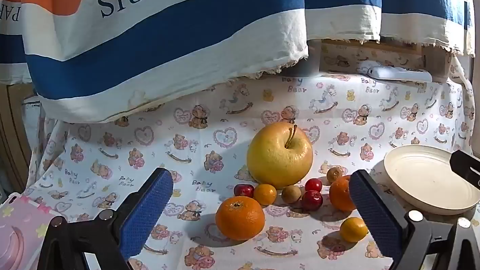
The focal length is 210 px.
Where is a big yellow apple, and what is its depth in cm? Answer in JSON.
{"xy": [280, 154], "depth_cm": 24.6}
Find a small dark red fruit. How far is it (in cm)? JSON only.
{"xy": [312, 199], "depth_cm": 22.8}
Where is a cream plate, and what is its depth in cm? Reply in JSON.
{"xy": [420, 171], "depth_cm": 26.4}
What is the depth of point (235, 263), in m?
0.158
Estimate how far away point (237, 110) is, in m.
0.301
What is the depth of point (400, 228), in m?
0.053
